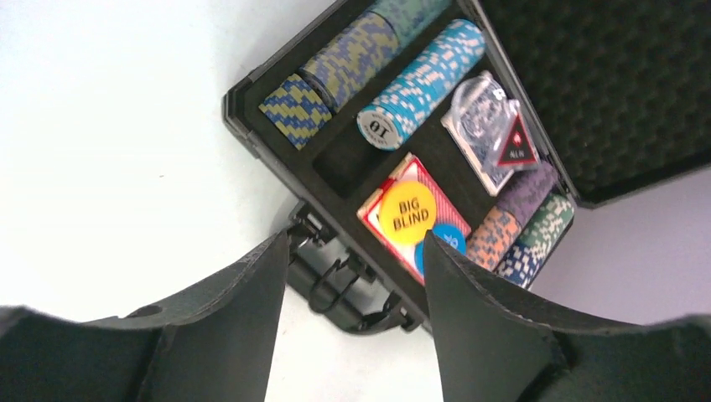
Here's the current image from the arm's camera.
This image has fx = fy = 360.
gripper to the case at <615, 146>: go left or go right? right
How far past the fingertips, in the pointing direction, is the case at <615, 146>? Use inches. Leave out the unit. 7.8
